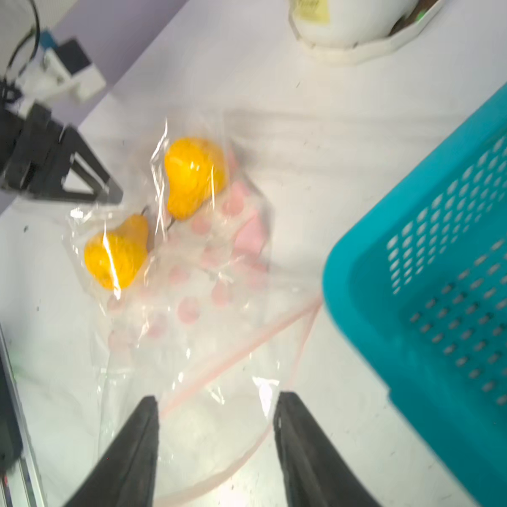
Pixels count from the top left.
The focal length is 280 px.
<question>Is a small leftward camera yaw a good way to centre the wrinkled orange-yellow pear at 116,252?</question>
<answer>yes</answer>
<question>Sweeping right in the camera image, does the gripper travel away from or toward the wrinkled orange-yellow pear?</question>
<answer>away from</answer>
<question>If this photo were rotated 180 degrees, would the teal slotted plastic basket at 476,277 end up right of centre?</question>
<answer>no</answer>
